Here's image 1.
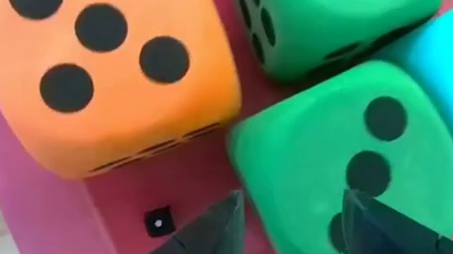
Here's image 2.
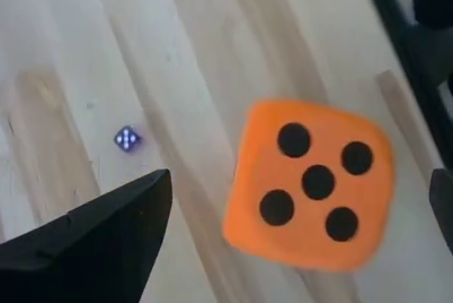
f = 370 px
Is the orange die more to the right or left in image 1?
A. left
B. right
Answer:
A
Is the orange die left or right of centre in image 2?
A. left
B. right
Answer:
B
